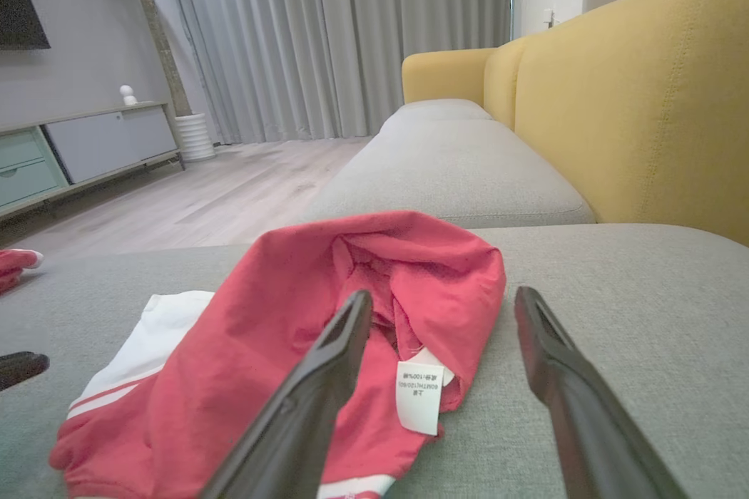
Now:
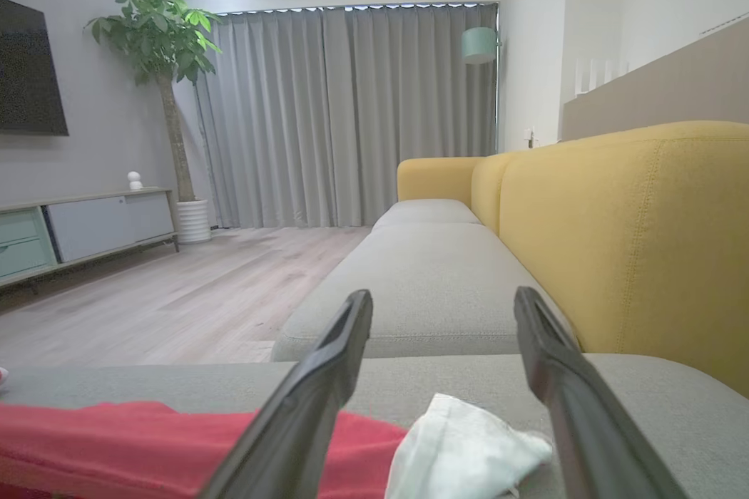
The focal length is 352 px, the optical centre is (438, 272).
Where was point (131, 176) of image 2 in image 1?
[123, 90]
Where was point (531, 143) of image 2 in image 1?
[551, 25]
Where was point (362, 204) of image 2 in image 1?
[367, 112]
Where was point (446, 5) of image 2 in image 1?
out of view
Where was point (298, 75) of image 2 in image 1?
out of view
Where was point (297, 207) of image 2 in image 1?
[298, 118]
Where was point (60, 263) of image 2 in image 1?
[71, 184]
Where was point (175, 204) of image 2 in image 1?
[173, 119]
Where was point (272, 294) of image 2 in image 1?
[284, 204]
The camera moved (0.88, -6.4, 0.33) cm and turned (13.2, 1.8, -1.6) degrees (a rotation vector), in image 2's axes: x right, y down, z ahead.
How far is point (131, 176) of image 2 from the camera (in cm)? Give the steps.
Match in image 1: (123, 90)
Lens distortion: too large to triangulate
Depth by eye ≈ 258.9 cm
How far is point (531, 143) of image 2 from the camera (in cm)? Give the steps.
Match in image 1: (551, 25)
Lens distortion: small
With the camera's turn undone = (551, 25) rotated by (-13.2, -1.8, 1.6) degrees = (531, 135)
Disparity in y = 135 - 143 = -8 px, too small to triangulate
Depth by eye ≈ 225.6 cm
